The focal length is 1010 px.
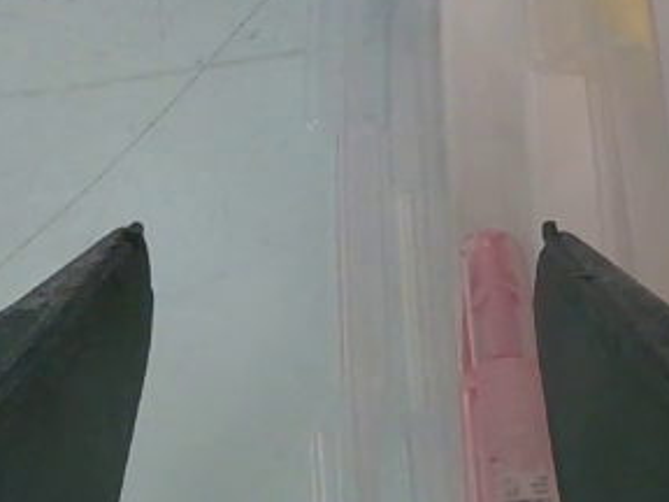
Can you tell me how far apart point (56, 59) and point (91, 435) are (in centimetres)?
26.8

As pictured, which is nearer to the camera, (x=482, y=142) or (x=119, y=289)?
(x=119, y=289)

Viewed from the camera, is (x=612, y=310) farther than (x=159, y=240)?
No

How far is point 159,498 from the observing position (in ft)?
1.108

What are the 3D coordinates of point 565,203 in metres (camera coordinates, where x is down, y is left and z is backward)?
(-0.011, -0.054, -0.234)

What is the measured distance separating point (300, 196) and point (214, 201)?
31mm

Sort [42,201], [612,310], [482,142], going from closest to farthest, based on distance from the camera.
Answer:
[612,310] → [482,142] → [42,201]

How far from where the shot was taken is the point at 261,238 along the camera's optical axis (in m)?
0.359

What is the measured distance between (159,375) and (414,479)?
94 millimetres

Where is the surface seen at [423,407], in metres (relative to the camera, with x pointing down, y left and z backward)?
(0.054, -0.031, -0.356)

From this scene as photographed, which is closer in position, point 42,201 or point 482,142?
point 482,142

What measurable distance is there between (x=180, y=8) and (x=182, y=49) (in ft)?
0.055

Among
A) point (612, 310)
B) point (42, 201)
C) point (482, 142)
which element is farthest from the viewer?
point (42, 201)

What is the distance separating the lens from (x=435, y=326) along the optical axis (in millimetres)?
359

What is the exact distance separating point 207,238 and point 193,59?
6.7 centimetres

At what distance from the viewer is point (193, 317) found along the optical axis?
1.149ft

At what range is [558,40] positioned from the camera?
0.236 meters

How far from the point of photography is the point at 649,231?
213 mm

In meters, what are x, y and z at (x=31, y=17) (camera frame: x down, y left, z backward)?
(-0.085, 0.110, -0.358)

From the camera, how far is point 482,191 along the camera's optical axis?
0.981 feet

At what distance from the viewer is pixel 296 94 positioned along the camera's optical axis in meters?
0.372

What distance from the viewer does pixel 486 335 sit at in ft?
0.848
